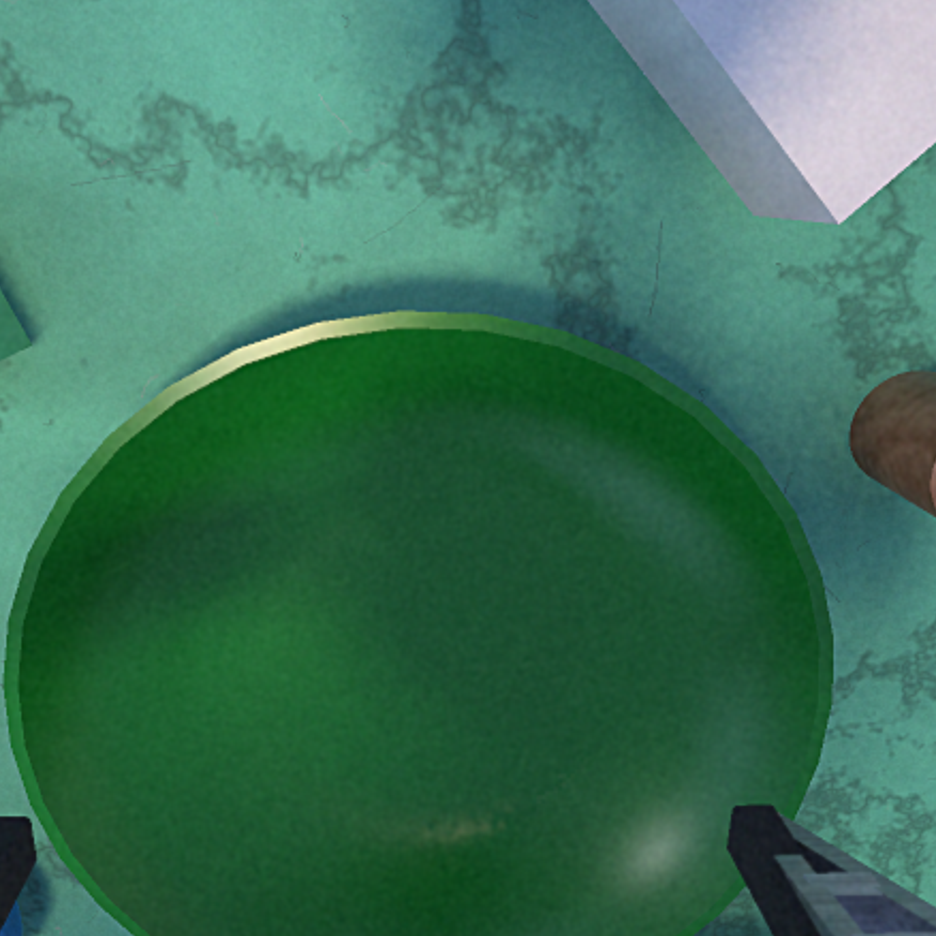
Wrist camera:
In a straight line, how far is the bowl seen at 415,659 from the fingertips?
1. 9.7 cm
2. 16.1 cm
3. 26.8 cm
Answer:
1.
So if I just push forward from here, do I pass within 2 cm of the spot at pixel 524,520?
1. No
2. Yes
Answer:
1.
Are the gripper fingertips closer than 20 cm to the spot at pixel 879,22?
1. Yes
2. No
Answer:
1.
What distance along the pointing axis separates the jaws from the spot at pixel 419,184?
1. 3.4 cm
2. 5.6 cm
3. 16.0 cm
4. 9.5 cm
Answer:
4.
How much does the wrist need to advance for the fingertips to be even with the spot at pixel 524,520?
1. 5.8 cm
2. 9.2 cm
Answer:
2.
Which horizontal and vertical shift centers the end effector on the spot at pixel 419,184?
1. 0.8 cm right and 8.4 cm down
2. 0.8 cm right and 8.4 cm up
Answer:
2.
